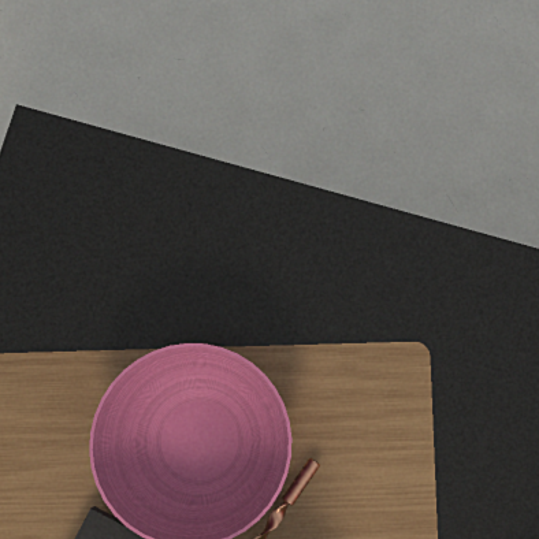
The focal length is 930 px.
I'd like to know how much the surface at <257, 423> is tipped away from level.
41°
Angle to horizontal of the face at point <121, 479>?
58°
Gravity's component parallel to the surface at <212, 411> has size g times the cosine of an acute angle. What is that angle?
89°
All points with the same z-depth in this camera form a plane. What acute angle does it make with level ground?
8°
